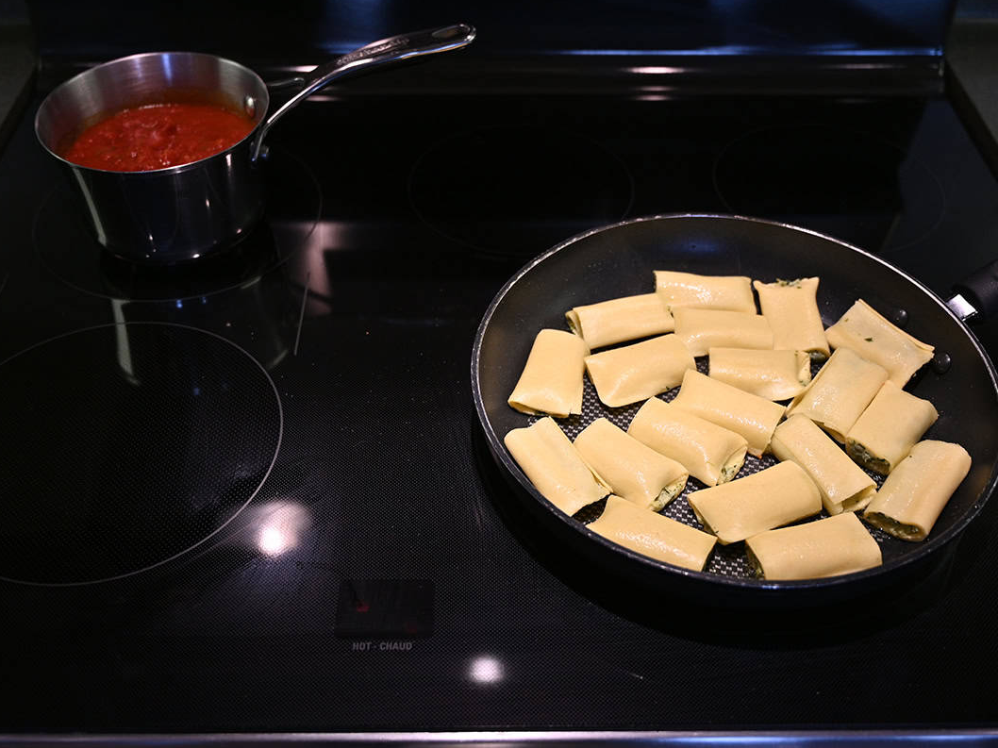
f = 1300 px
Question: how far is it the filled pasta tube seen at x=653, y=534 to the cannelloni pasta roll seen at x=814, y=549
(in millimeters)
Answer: 90

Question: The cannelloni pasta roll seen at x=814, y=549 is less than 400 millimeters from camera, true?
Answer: No.

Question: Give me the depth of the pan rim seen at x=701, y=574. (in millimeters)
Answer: 681

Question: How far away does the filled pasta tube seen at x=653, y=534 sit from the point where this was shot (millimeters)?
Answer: 733

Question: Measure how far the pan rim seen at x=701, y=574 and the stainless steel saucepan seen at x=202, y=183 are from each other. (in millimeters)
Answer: 414

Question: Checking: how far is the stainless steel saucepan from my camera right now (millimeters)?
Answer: 849

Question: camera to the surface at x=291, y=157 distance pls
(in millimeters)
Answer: 1003

